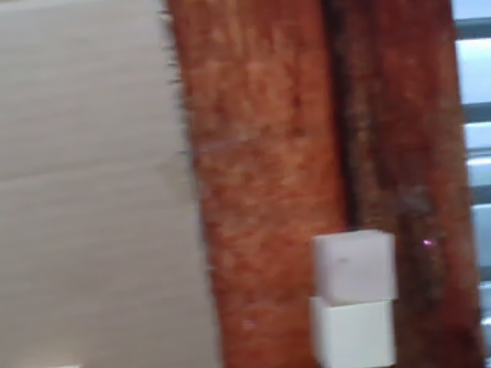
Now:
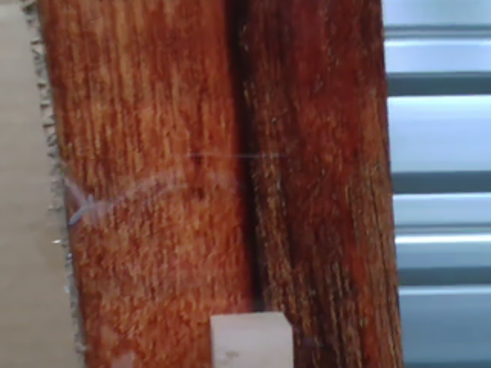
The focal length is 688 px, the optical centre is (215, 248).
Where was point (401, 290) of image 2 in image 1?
[476, 205]
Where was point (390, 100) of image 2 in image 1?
[460, 42]
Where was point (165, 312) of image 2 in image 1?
[276, 235]
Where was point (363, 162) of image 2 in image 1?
[439, 97]
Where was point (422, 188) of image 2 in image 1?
[490, 116]
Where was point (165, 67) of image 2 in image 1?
[268, 26]
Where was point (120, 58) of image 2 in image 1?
[230, 21]
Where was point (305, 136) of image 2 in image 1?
[388, 78]
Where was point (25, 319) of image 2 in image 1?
[162, 246]
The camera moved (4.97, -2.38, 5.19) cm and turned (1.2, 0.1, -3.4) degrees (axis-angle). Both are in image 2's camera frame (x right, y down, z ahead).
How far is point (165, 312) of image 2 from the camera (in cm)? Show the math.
Match in image 1: (276, 235)
Lens distortion: small
With the camera's turn undone = (276, 235) rotated by (-1.2, -0.1, 3.4) degrees = (275, 253)
Parallax in x = 275 − 165 = 110 px
Pixels from centre = 275 − 215 = 60 px
Depth = (focal length × move right − pixels from centre × move ahead) / parallax = (688 × 4.97 − 60 × 5.19) / 110 = (3419.36 − 311.4) / 110 = 3107.96 / 110 = 28.3 cm
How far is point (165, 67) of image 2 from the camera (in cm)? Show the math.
Match in image 1: (268, 26)
Lens distortion: small
With the camera's turn undone = (268, 26) rotated by (-1.2, -0.1, 3.4) degrees = (279, 45)
Parallax in x = 279 − 165 = 114 px
Pixels from centre = 279 − 215 = 64 px
Depth = (focal length × move right − pixels from centre × move ahead) / parallax = (688 × 4.97 − 64 × 5.19) / 114 = (3419.36 − 332.16) / 114 = 3087.2 / 114 = 27.1 cm
